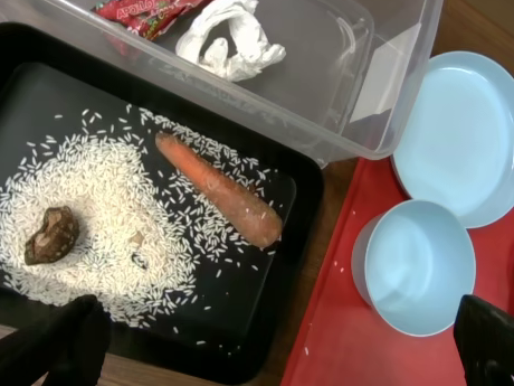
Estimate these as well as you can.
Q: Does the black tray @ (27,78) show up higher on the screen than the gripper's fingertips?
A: Yes
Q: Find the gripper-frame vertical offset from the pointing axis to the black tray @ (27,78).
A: Up by 2.4 cm
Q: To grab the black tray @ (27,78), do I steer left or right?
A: Left
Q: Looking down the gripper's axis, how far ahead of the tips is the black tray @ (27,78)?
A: Approx. 21.6 cm
